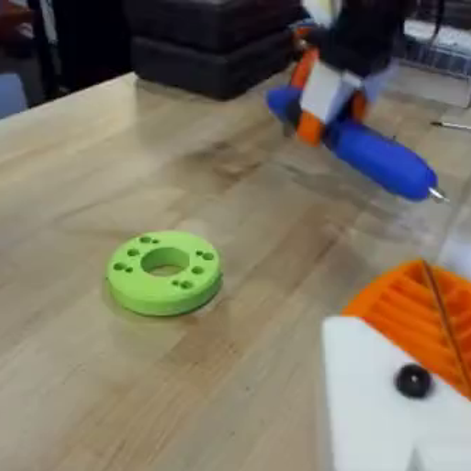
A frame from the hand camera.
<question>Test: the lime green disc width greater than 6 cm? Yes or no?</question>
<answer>Yes.</answer>
